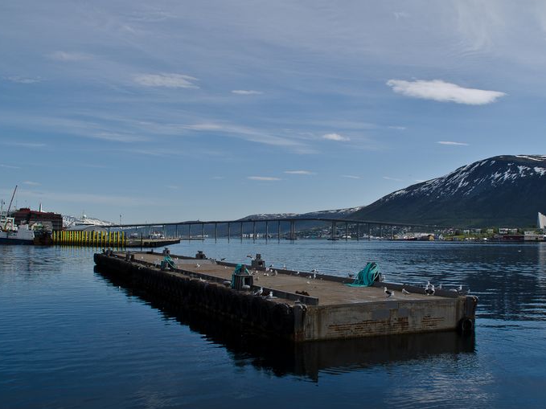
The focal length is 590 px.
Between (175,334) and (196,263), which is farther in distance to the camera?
(196,263)

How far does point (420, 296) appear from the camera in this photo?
111ft

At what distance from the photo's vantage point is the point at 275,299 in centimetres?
3297

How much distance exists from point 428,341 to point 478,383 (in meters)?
6.87

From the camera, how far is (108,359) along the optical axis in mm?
26979

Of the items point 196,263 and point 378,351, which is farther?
point 196,263

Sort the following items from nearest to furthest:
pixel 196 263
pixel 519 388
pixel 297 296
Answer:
pixel 519 388
pixel 297 296
pixel 196 263

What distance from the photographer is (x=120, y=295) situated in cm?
5676

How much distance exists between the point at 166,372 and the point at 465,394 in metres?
11.9

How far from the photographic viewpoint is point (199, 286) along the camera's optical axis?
44367mm

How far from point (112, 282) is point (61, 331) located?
38018mm

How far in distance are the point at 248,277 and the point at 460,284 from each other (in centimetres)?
3241

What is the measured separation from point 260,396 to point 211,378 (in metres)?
3.22

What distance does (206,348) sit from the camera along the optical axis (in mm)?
30016

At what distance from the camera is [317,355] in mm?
26641

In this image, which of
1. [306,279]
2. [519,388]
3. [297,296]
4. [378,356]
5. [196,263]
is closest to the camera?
[519,388]

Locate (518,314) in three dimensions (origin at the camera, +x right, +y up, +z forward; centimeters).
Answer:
(1756, -792, 4120)

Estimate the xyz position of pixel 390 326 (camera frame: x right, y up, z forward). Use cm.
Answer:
(597, -622, 2966)

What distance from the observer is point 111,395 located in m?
21.1

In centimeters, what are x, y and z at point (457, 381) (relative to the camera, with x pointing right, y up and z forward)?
(725, -695, 2273)

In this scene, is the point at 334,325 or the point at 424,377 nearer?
the point at 424,377

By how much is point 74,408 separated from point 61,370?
5.62 m

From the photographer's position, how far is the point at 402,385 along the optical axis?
22064 millimetres
